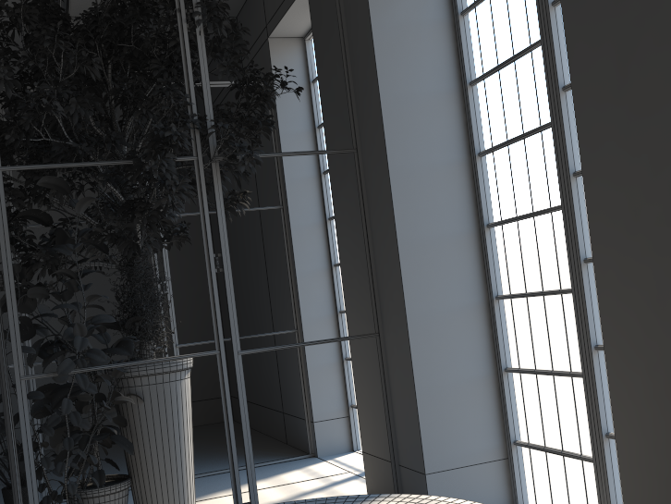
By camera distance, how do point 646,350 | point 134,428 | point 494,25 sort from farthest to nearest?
point 134,428, point 494,25, point 646,350

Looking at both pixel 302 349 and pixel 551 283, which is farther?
pixel 302 349

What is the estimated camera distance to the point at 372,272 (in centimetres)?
500

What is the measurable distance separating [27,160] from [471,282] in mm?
2752

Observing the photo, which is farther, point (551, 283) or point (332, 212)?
point (332, 212)

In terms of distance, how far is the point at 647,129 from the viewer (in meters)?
2.71

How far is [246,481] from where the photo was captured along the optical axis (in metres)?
6.50

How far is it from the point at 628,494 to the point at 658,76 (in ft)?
4.80

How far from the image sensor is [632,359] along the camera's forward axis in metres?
2.87

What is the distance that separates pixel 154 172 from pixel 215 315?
2.86 feet

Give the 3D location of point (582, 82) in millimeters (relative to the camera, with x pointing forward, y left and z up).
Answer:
(3006, -894, 610)

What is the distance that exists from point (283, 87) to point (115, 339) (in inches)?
219

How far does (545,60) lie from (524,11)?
36 centimetres

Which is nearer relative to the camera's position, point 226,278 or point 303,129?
point 226,278

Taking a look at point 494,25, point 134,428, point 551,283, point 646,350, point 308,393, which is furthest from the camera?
point 308,393

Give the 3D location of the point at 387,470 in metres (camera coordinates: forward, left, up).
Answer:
(5.11, -0.33, -1.37)

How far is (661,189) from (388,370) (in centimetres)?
256

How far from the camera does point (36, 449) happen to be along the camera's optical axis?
532 centimetres

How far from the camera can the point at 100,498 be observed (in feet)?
16.6

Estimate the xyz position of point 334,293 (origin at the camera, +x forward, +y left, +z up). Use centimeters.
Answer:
(737, 1, -38)

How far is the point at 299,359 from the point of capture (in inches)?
288

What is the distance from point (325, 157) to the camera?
7.36 meters

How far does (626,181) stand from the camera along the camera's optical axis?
2829 mm
